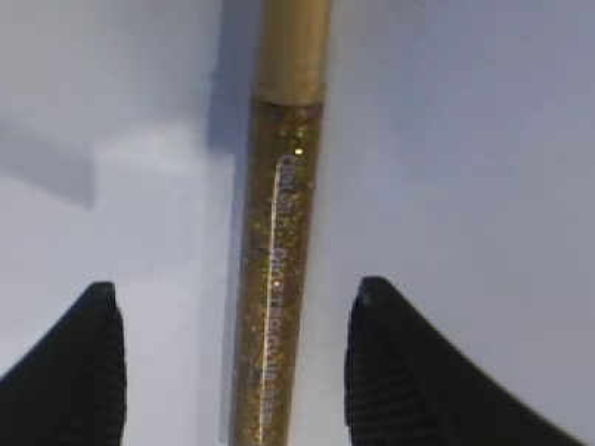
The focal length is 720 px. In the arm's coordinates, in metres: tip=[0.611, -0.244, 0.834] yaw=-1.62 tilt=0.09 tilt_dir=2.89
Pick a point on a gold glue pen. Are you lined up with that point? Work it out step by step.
Gold glue pen: at (273, 200)
Where the gripper would land: (232, 186)
Offset right in the picture ≈ 0.008 m
Offset up in the picture ≈ 0.002 m
Picture right, in the arm's axes = (cos(yaw), sin(yaw)) = (cos(-1.62), sin(-1.62)) = (-0.049, -0.999)
Picture up, in the arm's axes = (-sin(yaw), cos(yaw)) = (0.999, -0.049)
Move = offset right × picture right + offset up × picture up = 0.008 × (-0.049, -0.999) + 0.002 × (0.999, -0.049) = (0.002, -0.008) m
Goal = tip + move = (0.611, -0.244) + (0.002, -0.008) = (0.613, -0.252) m
Distance to move = √(0.002² + (-0.008)²) = 0.008 m
Lined up (within 0.02 m)? 0.008 < 0.02, so yes
